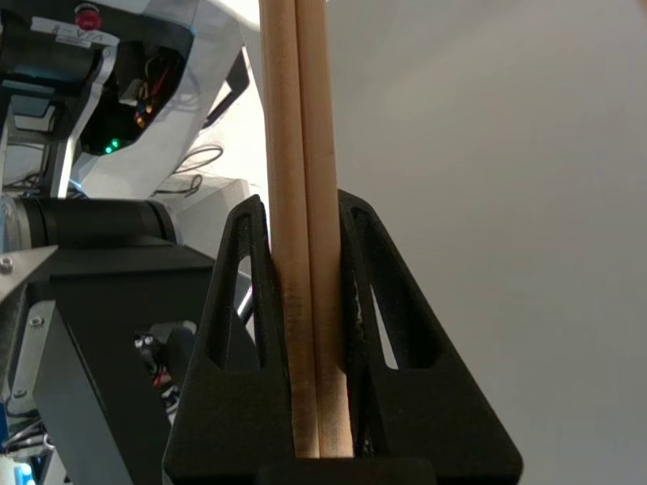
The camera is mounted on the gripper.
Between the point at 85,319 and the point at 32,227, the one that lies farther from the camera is the point at 32,227.
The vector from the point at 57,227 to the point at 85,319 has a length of 0.122 meters.
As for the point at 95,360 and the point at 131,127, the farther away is the point at 131,127.
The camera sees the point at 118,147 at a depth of 0.765 meters.
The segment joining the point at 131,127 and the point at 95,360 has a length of 0.510 meters.
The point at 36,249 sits 0.422 meters from the camera.
